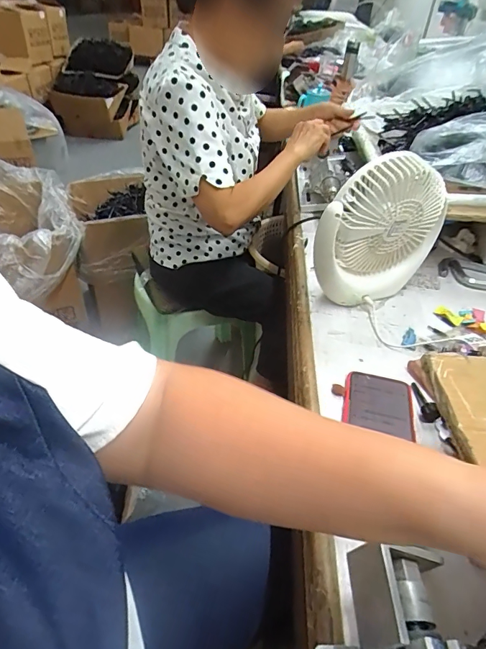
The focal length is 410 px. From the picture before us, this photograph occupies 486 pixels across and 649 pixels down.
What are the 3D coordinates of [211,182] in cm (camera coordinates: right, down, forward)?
(-5.6, -25.0, 72.9)

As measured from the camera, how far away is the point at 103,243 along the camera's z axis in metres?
1.463

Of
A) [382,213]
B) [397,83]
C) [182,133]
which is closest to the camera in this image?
[382,213]

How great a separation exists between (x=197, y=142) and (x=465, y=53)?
2.925 ft

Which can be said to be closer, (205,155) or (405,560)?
(405,560)

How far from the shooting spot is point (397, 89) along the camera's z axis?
1.231 m

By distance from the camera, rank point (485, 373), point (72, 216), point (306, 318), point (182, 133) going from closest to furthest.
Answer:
point (485, 373)
point (306, 318)
point (182, 133)
point (72, 216)

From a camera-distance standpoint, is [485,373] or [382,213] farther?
[382,213]

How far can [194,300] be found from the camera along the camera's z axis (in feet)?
3.240

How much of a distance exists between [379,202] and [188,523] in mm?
461

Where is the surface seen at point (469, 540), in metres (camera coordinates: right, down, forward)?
(0.102, 0.097, 0.185)

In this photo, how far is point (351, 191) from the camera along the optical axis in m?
0.536

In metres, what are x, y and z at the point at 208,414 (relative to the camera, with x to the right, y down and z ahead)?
(-0.023, 0.060, 0.278)

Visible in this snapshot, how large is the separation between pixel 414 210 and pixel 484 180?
0.234m

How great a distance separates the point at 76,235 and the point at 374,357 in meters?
1.045

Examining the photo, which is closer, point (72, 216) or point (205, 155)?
point (205, 155)

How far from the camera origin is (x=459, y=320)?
61.7 centimetres

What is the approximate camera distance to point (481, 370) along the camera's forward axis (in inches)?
14.02

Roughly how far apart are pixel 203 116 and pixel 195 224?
0.251 meters

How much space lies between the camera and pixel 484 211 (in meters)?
0.649

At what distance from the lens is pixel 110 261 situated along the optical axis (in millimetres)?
1464

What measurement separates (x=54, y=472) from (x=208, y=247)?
2.496 feet

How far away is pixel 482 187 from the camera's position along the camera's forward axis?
682 millimetres
